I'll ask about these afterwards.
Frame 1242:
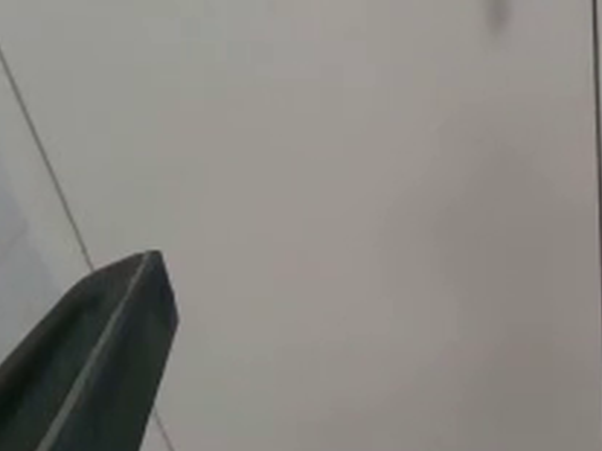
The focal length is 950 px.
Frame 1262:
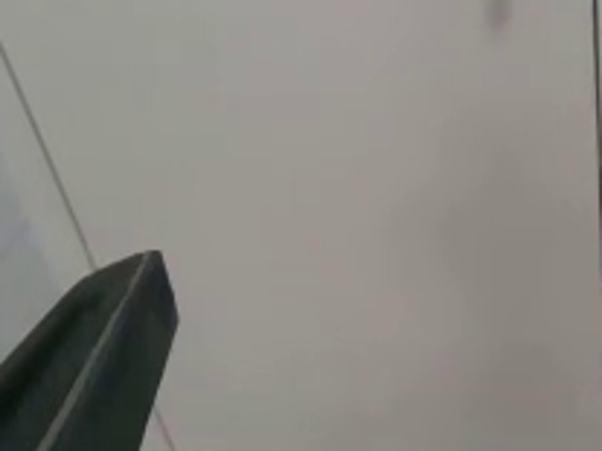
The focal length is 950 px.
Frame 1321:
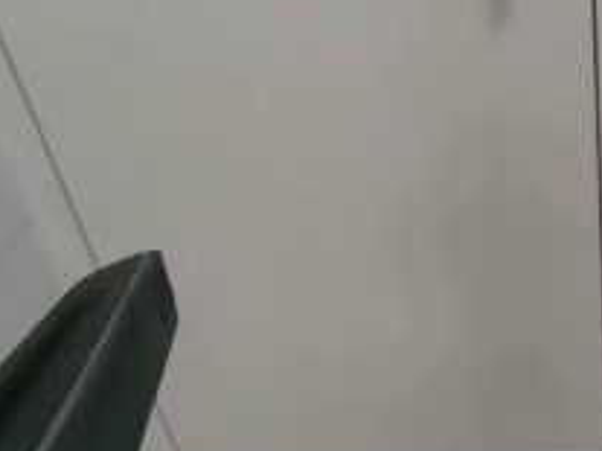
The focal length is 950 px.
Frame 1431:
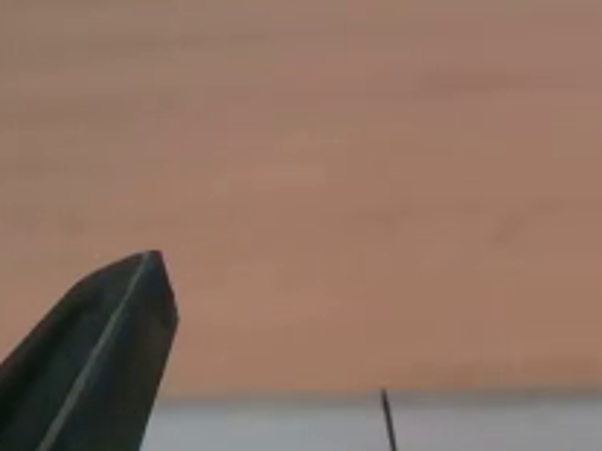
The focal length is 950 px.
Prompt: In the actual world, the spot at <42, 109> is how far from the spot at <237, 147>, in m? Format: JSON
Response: {"result_m": 0.156}

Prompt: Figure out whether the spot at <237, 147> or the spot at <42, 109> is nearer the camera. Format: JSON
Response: {"result": "spot at <237, 147>"}

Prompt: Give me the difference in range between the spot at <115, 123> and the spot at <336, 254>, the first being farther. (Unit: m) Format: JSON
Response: {"result_m": 0.160}

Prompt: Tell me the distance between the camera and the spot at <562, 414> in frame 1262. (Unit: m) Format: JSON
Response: {"result_m": 0.802}

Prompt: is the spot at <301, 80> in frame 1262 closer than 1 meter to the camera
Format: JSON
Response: {"result": true}

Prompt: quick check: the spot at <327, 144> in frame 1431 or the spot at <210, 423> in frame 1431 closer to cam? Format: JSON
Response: {"result": "spot at <210, 423> in frame 1431"}

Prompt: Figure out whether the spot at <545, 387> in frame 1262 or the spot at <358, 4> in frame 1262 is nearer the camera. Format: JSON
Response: {"result": "spot at <358, 4> in frame 1262"}

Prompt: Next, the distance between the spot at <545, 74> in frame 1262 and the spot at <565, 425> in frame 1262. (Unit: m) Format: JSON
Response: {"result_m": 0.342}

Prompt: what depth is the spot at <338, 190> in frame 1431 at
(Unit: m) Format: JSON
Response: {"result_m": 0.505}

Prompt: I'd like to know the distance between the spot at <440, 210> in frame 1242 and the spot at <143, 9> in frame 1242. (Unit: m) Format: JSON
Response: {"result_m": 0.245}

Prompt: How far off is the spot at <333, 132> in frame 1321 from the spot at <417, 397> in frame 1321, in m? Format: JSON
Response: {"result_m": 0.267}

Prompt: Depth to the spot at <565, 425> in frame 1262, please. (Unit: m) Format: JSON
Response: {"result_m": 0.810}

